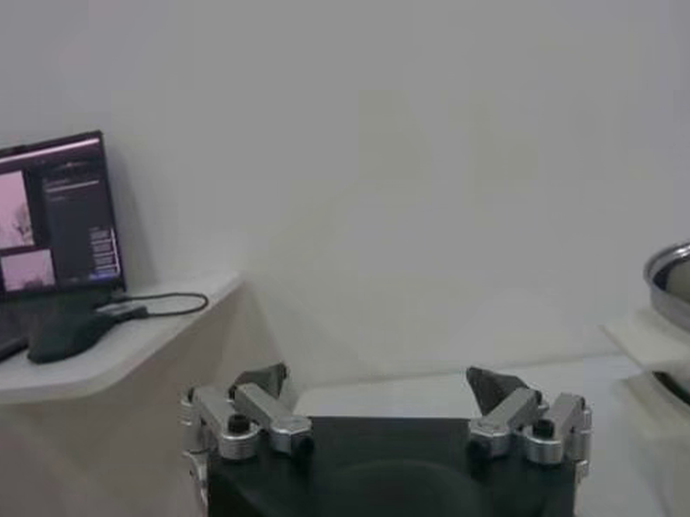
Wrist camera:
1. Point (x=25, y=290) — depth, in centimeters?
approx. 74.7 cm
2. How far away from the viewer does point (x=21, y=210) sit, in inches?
approx. 28.9 in
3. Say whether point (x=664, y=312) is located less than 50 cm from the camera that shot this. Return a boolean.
true
